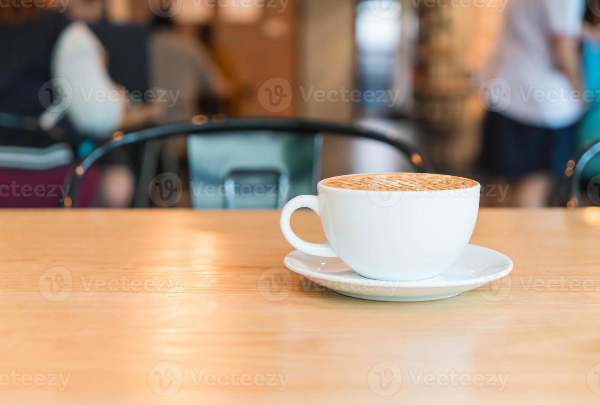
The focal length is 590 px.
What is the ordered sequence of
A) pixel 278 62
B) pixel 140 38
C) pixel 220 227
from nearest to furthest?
pixel 220 227
pixel 140 38
pixel 278 62

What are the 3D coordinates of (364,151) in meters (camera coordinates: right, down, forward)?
(0.69, -0.54, 6.38)

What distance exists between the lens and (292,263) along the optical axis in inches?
17.2

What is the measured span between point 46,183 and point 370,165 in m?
3.97

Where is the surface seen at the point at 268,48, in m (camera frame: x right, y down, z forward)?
(-0.31, -1.48, 5.74)

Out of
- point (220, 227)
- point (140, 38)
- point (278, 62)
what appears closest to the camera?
point (220, 227)

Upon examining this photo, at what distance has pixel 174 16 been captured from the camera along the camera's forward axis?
5.44m

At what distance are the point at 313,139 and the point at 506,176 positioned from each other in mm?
1107

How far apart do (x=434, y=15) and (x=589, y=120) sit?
5.38 meters

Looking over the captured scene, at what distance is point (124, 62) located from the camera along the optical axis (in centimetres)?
204

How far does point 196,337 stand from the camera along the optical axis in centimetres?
33

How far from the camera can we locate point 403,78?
301 inches

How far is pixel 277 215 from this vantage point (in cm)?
74

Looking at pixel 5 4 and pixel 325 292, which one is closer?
pixel 325 292

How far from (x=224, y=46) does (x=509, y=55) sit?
4.07m

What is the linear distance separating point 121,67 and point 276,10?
156 inches

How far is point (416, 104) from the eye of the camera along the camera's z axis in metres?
7.34

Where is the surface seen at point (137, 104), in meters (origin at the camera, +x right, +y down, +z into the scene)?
(-0.64, -0.39, 2.34)

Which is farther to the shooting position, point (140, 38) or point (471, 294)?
point (140, 38)

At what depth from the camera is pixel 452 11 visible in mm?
6289

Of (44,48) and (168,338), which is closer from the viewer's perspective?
(168,338)

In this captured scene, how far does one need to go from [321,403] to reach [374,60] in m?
7.64

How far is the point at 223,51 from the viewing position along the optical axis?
5.55 m
